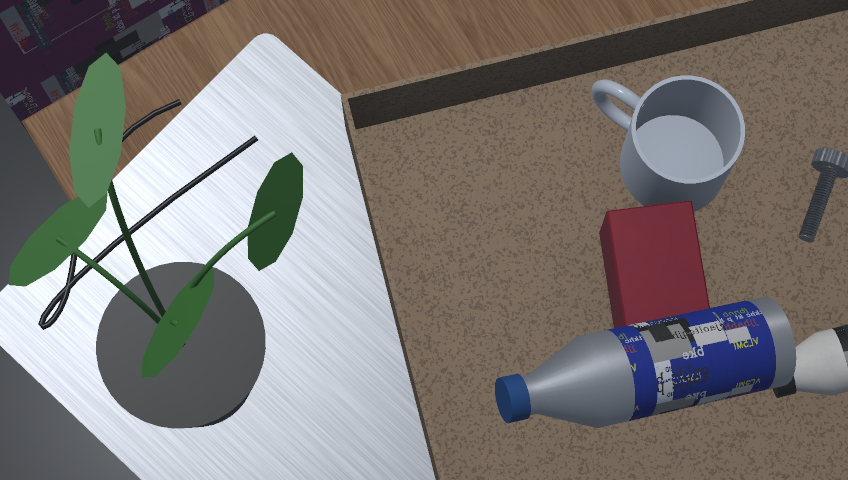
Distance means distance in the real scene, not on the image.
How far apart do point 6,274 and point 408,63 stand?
2.647 ft

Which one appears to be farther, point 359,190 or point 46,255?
point 359,190

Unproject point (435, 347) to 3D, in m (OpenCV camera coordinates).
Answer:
(0.008, 0.077, 1.323)

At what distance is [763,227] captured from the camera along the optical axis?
4.410ft

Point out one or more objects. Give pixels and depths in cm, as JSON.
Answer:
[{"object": "mug", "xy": [675, 138], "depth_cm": 135.7}]

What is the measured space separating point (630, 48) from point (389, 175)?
0.648 feet

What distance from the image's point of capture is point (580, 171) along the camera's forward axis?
135.5 centimetres

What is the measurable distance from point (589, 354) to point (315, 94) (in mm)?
318

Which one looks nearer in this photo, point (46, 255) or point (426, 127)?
point (46, 255)

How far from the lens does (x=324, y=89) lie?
137.5 cm

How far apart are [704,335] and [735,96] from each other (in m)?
0.237

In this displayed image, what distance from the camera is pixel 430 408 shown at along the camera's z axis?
51.64 inches

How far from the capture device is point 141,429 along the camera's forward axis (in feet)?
4.304

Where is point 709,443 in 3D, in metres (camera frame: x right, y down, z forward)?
(0.200, 0.143, 1.305)

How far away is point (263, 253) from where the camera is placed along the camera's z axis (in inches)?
43.58

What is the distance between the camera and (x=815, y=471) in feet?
4.263

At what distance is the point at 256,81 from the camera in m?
1.377
